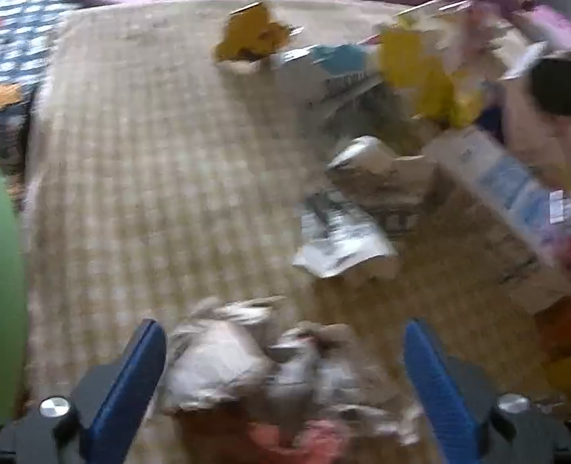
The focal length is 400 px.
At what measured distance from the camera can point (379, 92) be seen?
0.22 metres

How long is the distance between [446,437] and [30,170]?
0.22m

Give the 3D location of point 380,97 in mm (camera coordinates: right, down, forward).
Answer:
(56, -79, 225)

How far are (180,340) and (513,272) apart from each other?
0.18m

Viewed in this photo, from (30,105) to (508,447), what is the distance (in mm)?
820

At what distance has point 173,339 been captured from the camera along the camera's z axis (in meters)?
0.15

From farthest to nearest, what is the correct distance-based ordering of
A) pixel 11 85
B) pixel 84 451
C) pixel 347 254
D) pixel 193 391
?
pixel 11 85
pixel 347 254
pixel 193 391
pixel 84 451

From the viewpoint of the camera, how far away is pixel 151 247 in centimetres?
17.6

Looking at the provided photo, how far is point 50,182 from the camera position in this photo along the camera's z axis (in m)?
0.18

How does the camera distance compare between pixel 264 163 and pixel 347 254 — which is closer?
pixel 347 254

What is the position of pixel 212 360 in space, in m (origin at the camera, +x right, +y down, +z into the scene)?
(-0.026, 0.046, 0.138)

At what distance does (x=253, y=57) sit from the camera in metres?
0.26

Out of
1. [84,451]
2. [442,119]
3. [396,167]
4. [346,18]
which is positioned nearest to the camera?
[84,451]

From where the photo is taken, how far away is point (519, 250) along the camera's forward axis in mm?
197

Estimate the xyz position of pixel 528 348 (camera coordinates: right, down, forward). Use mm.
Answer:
(133, 65, 186)

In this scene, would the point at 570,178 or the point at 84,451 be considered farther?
the point at 570,178

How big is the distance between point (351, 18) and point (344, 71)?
0.548 ft

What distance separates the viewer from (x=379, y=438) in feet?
0.49

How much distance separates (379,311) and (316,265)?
38 mm

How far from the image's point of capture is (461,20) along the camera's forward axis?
13.26 inches

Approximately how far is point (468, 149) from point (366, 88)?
2.69 inches

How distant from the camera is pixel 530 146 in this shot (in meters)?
0.14
